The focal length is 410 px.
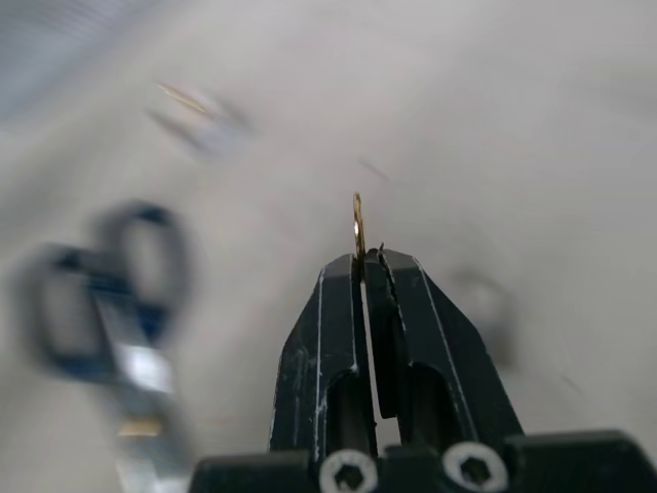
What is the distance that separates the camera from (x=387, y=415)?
6.8 cm

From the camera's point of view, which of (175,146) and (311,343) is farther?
(175,146)

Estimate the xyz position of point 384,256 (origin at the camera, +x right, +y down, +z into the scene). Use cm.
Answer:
(1.3, 0.2, 8.7)

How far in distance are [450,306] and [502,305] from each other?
88 mm

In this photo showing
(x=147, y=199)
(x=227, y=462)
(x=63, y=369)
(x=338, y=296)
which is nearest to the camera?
(x=227, y=462)

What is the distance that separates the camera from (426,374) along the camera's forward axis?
0.202ft

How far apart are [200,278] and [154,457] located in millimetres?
70

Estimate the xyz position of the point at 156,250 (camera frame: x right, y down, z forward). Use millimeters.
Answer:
(-77, 2, 188)

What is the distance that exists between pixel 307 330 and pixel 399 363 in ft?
0.054

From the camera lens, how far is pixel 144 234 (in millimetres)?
192

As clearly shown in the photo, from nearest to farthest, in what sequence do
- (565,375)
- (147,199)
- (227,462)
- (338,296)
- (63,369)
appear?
(227,462) < (338,296) < (565,375) < (63,369) < (147,199)

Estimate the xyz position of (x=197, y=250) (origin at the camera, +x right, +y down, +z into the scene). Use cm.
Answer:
(-5.7, 0.2, 18.5)

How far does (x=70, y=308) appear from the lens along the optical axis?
0.581 ft

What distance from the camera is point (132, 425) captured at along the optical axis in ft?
0.491

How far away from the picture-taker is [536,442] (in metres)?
0.051

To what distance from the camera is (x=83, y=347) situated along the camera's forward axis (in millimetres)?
167

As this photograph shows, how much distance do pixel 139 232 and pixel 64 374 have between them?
0.068 m

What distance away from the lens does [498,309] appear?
0.147 m

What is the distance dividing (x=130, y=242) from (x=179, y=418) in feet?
0.282

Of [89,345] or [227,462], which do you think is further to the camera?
[89,345]

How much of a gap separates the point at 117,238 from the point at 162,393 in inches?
3.15

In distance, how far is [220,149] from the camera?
0.699 feet

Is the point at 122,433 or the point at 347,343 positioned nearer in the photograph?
the point at 347,343
